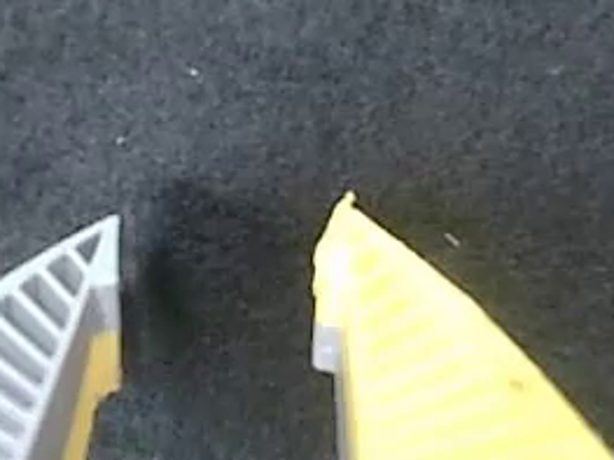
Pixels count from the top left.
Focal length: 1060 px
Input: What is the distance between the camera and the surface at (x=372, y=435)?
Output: 9.6 cm
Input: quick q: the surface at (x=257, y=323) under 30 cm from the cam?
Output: yes
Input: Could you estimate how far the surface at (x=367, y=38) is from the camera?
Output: 12.2 cm
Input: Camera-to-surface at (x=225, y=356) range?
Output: 13.2 cm
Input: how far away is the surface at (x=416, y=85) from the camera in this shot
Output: 12.4 cm
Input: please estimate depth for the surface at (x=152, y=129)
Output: 12.5 cm
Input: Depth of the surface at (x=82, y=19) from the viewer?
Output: 12.2 cm
